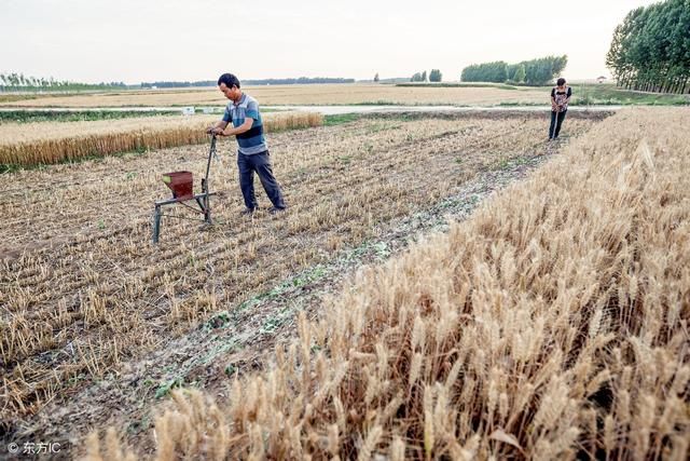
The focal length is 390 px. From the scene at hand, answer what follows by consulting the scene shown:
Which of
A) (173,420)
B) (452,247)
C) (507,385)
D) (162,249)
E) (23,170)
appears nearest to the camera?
(173,420)

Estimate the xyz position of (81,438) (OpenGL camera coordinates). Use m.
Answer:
(-1.79, -1.41, -2.62)

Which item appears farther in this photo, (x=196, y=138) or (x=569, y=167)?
(x=196, y=138)

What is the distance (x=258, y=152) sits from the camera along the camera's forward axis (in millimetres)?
6977

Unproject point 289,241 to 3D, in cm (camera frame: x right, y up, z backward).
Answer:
(-89, -17, -616)

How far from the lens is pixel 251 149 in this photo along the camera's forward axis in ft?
22.8

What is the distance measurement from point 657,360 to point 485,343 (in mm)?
605

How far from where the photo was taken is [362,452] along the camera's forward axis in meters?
1.15

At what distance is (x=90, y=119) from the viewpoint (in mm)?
34438

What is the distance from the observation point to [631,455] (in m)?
1.31

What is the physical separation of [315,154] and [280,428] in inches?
516

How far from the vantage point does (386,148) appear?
1469cm

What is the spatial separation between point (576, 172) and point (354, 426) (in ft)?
17.1

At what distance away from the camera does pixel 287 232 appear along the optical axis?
6.52m

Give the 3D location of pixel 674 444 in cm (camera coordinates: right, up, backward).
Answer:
(95, -62, -112)

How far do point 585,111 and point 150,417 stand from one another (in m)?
29.7

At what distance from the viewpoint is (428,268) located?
7.86 feet

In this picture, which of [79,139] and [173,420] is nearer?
[173,420]

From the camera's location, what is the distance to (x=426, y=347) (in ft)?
6.12

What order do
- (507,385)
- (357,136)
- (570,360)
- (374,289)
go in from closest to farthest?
(507,385), (570,360), (374,289), (357,136)

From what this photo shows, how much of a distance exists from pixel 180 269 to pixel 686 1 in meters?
63.7

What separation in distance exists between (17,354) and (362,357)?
12.1 feet

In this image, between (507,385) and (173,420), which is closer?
(173,420)
